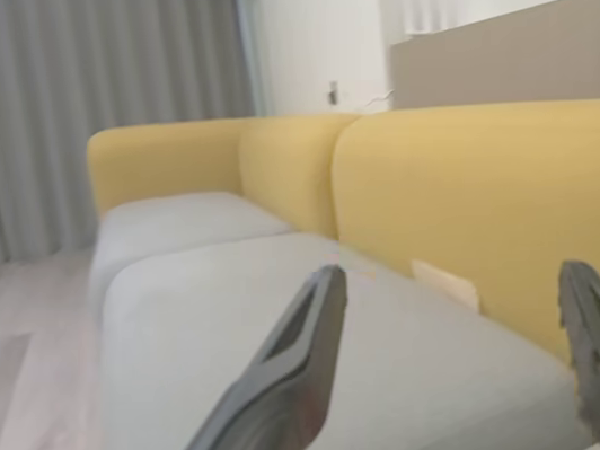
### Which is the more distant of point x=215, y=69 and point x=159, y=202?
[1] point x=159, y=202 [2] point x=215, y=69
2

### how far behind point x=580, y=123, depth-wise, is point x=532, y=27?
[1] 0.67 metres [2] 0.43 metres [3] 0.17 metres [4] 0.27 metres
2

### How distant is point x=532, y=27 from point x=167, y=41?
[1] 12.36 metres [2] 5.86 metres [3] 2.78 metres
3

### Compared to point x=589, y=96, how much farther from the lens is point x=52, y=267?
[1] 2.15 metres [2] 4.26 metres
1

### What's the camera's distance to point x=167, y=41?
[1] 7.54 metres [2] 3.54 metres [3] 16.09 metres
2

### Between point x=589, y=96 and point x=52, y=267, what's the distance?
[1] 0.27 metres [2] 1.30 metres [3] 0.59 metres [4] 2.83 metres
4

